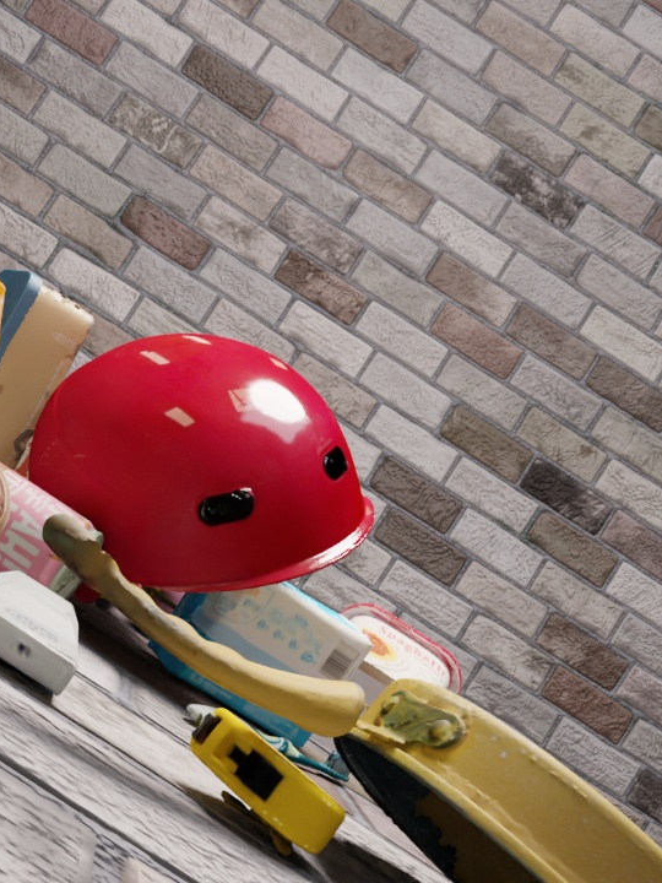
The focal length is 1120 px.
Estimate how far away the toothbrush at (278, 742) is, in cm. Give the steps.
Edge pixels: (185, 709), (348, 771)
Actual size across the line of sight ≈ 10.1 cm
Size in the image = √((348 − 185)² + (771 − 709)²) = 174 px
Distance from the camera = focal length × actual size / size in the image = 1120 × 10.1 / 174 = 65.0 cm
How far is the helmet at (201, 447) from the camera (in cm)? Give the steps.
Edge pixels: (27, 467), (356, 469)
Actual size across the line of sight ≈ 20.7 cm
Size in the image = √((356 − 27)² + (469 − 467)²) = 329 px
Distance from the camera = focal length × actual size / size in the image = 1120 × 20.7 / 329 = 70.5 cm
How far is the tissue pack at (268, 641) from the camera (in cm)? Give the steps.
Edge pixels: (148, 643), (305, 742)
Actual size across the line of sight ≈ 12.3 cm
Size in the image = √((305 − 148)² + (742 − 643)²) = 186 px
Distance from the camera = focal length × actual size / size in the image = 1120 × 12.3 / 186 = 74.1 cm
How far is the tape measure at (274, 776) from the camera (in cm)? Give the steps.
Edge pixels: (198, 723), (327, 844)
Actual size across the line of sight ≈ 6.9 cm
Size in the image = √((327 − 198)² + (844 − 723)²) = 177 px
Distance from the camera = focal length × actual size / size in the image = 1120 × 6.9 / 177 = 43.7 cm
